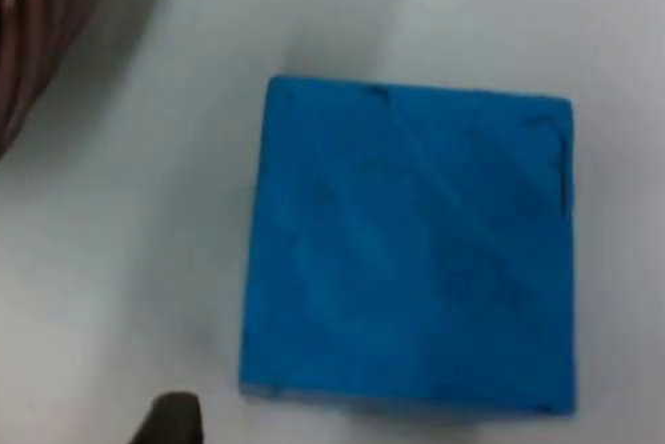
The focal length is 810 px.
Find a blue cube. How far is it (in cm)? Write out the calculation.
Position in the image: (412, 271)
Edges: (252, 234), (572, 259)
Size in pixels = sqrt((572 - 252)^2 + (259 - 234)^2) = 321 px
Physical size ≈ 4.7 cm
Distance from the camera = focal length * physical size / size in pixels = 810 * 4.7 / 321 = 11.9 cm
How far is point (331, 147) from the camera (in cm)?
12.5
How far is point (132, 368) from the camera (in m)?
0.17
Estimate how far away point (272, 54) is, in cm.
18.4
